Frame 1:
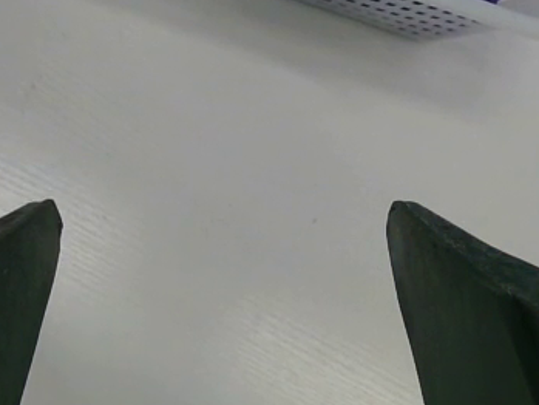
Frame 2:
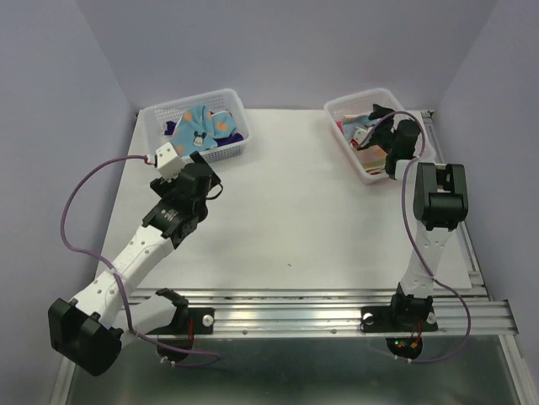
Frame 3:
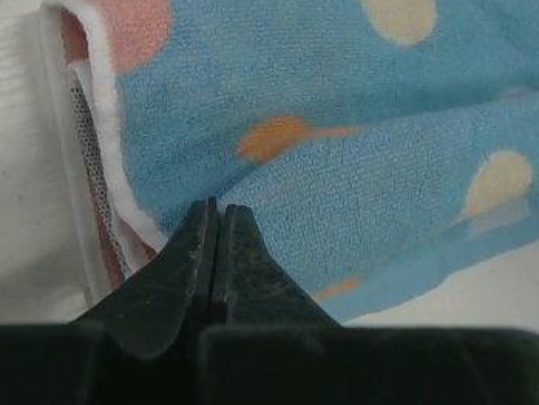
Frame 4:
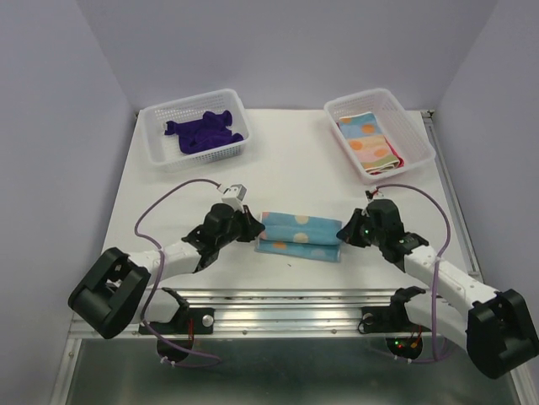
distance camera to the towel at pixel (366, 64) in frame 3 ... 21.8 centimetres
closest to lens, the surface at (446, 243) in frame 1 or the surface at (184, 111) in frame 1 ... The surface at (446, 243) in frame 1
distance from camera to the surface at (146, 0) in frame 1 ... 37.5 centimetres
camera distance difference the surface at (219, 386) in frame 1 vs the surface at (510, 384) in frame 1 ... 26.4 centimetres
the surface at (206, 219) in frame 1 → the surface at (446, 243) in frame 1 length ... 26.2 centimetres
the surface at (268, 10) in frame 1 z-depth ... 40.3 centimetres
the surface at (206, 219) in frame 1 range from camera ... 36.5 centimetres
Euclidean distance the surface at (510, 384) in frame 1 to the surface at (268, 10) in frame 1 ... 35.4 centimetres
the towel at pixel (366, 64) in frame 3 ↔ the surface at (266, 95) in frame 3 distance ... 4.6 centimetres
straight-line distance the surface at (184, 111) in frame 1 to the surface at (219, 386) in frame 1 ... 16.3 centimetres
